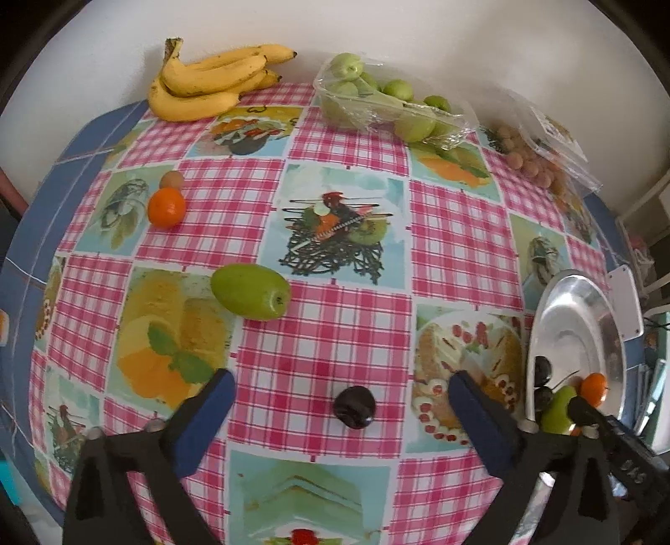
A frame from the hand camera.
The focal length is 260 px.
Width-wise, the green fruit @ (254, 292) comes in at 1.3in.
Measured point to point, the green apple @ (396, 87) and the green fruit @ (254, 292) are 12.1in apart.
The photo places the green apple @ (396, 87) at a depth of 9.7in.
